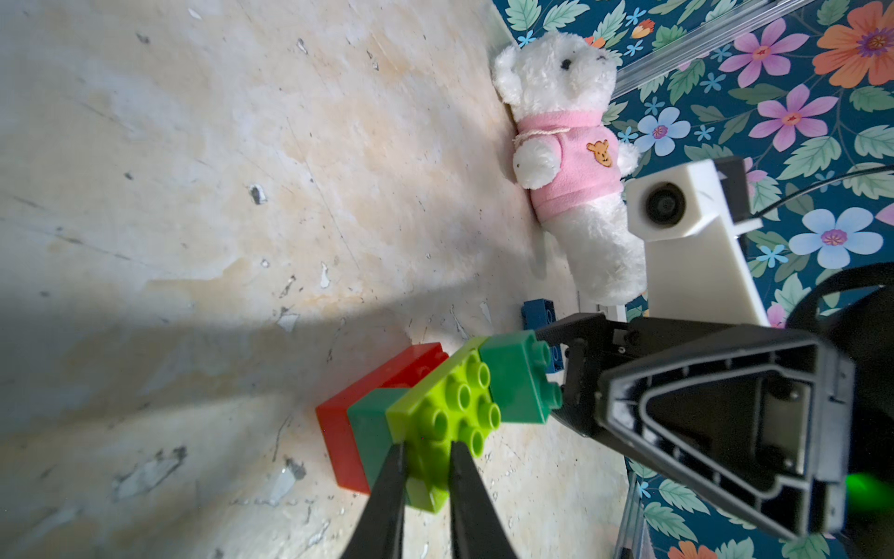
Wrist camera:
Operator: Relative to where the hand is now, is the blue brick @ (537, 313) left or right? Answer in a sentence.
Robot: The blue brick @ (537, 313) is positioned to the gripper's right.
Operator: Relative to where the hand is now, is the red brick @ (339, 422) left or right? Answer in a sentence.
Robot: The red brick @ (339, 422) is positioned to the gripper's left.
Operator: How far ahead of your fingertips is the red brick @ (339, 422), counting only the way the gripper faces? Answer in a sentence.
Robot: The red brick @ (339, 422) lies ahead of the gripper tips, along the gripper axis, by 0.012 m.
Operator: How far off is the blue brick @ (537, 313) from whoever took this picture? Answer in a sentence.
Robot: The camera is separated from the blue brick @ (537, 313) by 0.276 m.
